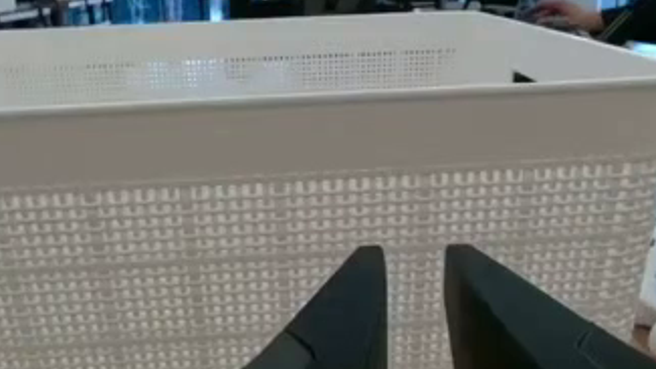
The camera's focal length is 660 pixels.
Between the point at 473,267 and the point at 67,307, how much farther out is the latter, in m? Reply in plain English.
By about 0.107 metres.
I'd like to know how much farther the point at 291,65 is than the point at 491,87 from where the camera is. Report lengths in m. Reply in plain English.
Depth difference is 0.264 metres.
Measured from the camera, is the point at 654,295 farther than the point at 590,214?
yep
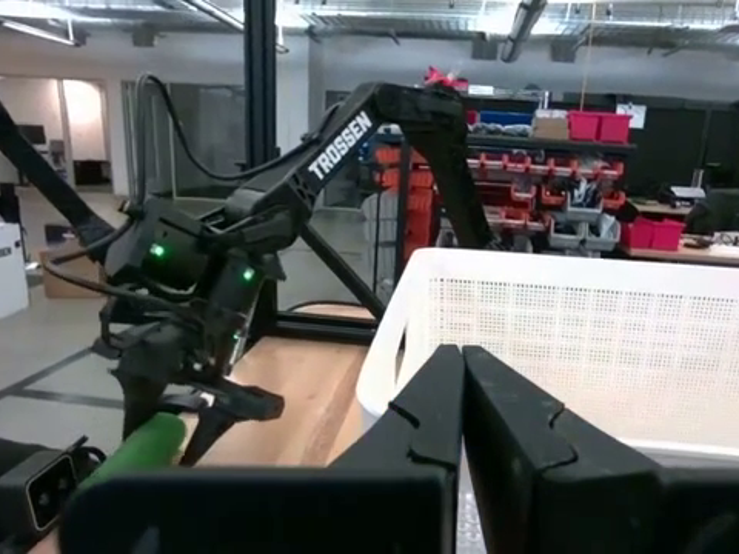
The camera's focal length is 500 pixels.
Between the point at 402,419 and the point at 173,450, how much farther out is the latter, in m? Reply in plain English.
By about 0.403 metres.
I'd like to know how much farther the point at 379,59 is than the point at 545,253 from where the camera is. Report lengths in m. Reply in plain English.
Depth difference is 2.345 metres.
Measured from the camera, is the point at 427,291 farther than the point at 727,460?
yep
